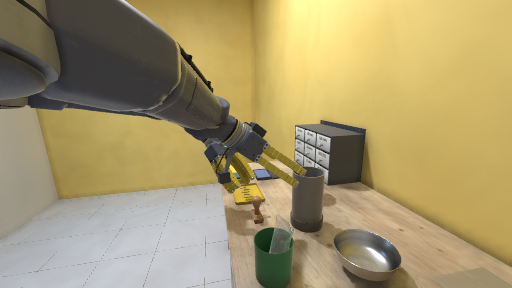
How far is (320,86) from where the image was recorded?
1.179 metres

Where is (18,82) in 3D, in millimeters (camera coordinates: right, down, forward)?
(-107, -28, 93)

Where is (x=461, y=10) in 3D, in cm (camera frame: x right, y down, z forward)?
(51.3, -33.3, 51.3)

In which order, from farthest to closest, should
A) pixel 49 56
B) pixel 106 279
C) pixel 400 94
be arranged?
pixel 106 279 → pixel 400 94 → pixel 49 56

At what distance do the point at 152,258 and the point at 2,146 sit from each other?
1.833 metres

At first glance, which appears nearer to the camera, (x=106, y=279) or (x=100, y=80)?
(x=100, y=80)

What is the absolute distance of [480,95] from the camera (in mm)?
488

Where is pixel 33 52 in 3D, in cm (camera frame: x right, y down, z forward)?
(-9.3, -3.8, 8.6)

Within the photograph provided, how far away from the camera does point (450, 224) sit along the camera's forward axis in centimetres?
56.8

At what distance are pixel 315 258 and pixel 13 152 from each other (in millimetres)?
2991

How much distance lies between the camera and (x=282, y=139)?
1.869 m

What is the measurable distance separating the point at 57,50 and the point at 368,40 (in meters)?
0.962

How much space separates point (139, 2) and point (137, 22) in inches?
115.75

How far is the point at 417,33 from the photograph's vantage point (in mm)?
622

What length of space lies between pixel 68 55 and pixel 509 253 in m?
0.803

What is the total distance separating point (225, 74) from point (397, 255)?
263.5 cm

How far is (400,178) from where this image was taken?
71.2 cm

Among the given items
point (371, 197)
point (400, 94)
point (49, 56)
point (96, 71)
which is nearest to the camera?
point (49, 56)

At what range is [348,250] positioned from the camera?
0.494 metres

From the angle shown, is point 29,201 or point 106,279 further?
point 29,201

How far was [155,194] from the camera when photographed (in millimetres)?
2681

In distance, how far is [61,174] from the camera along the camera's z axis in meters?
2.535
